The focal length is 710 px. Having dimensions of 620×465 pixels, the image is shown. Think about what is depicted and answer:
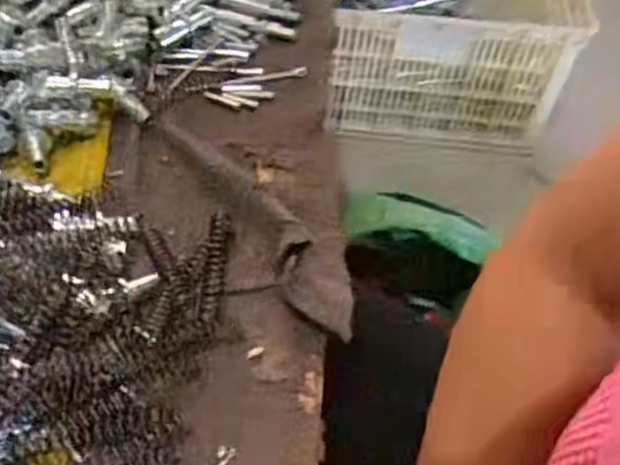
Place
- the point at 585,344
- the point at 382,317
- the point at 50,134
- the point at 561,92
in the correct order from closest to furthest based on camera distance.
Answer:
the point at 585,344 → the point at 50,134 → the point at 382,317 → the point at 561,92

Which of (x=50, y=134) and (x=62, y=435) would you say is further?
(x=50, y=134)

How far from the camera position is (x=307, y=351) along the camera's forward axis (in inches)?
15.14

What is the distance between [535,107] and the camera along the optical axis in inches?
52.31

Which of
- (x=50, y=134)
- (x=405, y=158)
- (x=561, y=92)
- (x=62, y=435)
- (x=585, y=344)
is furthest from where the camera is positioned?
(x=405, y=158)

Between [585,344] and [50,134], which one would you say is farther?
[50,134]

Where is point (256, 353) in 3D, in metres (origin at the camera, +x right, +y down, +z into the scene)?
(-0.029, 0.064, 0.375)

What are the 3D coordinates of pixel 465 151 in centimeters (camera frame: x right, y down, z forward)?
(28.9, -15.1, 140.9)

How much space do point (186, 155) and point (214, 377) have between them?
16.8 cm

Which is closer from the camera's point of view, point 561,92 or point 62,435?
point 62,435

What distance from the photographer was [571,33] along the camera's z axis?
1195mm

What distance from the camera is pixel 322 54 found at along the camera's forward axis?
54.9 cm

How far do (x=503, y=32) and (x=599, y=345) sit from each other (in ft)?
3.084

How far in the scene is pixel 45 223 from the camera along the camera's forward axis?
1.254ft

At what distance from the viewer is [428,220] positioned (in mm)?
814

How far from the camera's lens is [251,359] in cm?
37.2

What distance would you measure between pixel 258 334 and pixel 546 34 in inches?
39.09

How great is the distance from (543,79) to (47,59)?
3.293 ft

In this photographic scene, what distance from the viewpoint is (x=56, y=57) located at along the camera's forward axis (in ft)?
1.543

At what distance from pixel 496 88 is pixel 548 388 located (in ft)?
3.289

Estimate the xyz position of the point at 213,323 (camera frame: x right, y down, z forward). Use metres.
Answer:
(-0.052, 0.049, 0.377)

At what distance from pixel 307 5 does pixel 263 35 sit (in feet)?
0.170

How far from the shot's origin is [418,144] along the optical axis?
140.8cm
